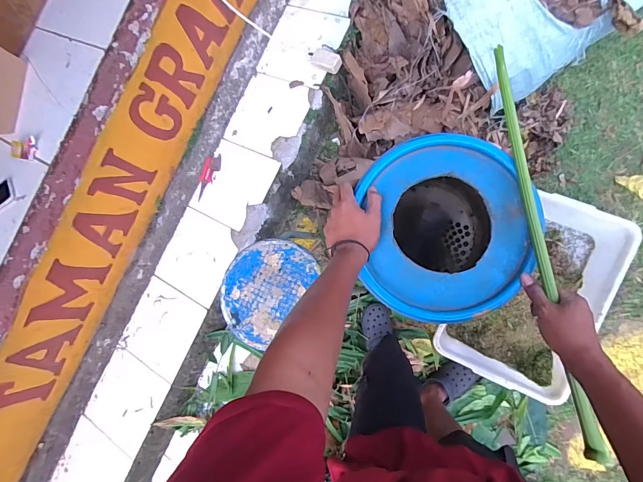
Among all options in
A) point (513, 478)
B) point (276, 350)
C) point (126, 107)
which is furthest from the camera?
point (126, 107)

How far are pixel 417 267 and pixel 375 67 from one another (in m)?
1.01

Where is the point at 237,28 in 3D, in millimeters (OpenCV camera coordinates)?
(-348, -879, 1457)

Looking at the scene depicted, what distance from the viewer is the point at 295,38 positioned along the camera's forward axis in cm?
145.3

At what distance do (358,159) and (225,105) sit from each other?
2.061 feet

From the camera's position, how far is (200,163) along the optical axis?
1.48 m

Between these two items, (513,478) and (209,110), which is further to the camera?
(209,110)

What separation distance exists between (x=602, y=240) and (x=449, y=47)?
0.82 meters

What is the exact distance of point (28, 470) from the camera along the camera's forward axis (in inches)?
56.71

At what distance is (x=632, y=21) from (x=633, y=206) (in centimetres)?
61.5

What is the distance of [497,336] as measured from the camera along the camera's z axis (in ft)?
4.16

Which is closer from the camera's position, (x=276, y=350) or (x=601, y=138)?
(x=276, y=350)

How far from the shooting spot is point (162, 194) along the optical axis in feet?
4.78

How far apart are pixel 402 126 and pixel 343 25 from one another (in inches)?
20.73

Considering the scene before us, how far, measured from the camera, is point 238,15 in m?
1.37

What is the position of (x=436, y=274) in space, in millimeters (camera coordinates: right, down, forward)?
(193, 55, 590)

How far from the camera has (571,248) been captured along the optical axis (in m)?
1.28

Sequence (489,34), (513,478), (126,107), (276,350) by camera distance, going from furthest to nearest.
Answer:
(126,107) → (489,34) → (513,478) → (276,350)

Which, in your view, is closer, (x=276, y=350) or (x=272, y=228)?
(x=276, y=350)

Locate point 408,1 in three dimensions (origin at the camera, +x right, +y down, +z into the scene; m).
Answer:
(0.293, -0.809, 1.189)

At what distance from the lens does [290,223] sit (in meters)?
1.51

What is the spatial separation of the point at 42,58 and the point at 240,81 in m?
0.70

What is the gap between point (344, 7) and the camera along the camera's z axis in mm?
1411
